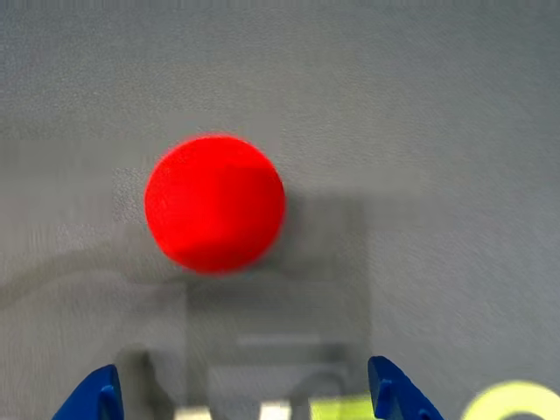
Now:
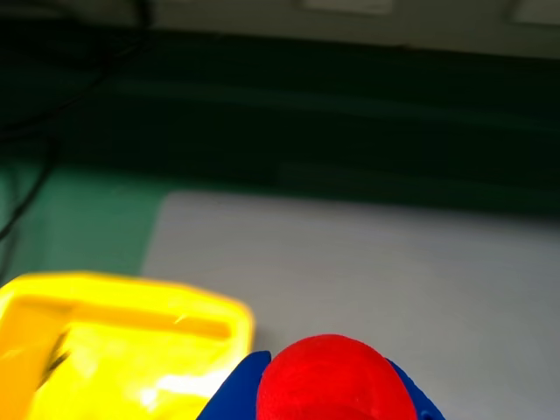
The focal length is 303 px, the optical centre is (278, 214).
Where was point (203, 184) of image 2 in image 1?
out of view
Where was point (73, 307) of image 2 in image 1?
out of view
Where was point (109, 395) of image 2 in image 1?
out of view
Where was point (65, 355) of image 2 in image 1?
out of view
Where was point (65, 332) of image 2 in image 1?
out of view
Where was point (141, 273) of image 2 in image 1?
out of view
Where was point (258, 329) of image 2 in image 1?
out of view
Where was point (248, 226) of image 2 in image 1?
out of view
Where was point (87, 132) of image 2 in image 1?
out of view
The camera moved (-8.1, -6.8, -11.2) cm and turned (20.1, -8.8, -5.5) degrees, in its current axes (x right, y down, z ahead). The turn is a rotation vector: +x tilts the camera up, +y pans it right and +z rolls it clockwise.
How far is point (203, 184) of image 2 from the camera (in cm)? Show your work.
In image 1: out of view, so can't triangulate
Depth ≈ 23.6 cm
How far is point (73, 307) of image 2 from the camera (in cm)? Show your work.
In image 1: out of view, so can't triangulate
Depth ≈ 15.9 cm
